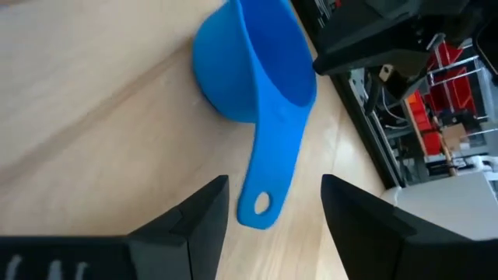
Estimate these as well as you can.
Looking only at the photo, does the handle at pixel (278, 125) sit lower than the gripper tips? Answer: no
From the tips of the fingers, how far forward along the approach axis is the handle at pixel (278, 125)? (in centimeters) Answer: 1.4 cm
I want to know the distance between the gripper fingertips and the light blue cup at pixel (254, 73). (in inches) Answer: 1.9 in
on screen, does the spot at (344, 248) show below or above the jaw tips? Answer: below
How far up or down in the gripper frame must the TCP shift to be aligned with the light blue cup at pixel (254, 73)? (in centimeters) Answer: up: 4.5 cm
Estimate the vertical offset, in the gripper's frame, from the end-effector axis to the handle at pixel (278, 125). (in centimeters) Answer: up: 2.2 cm
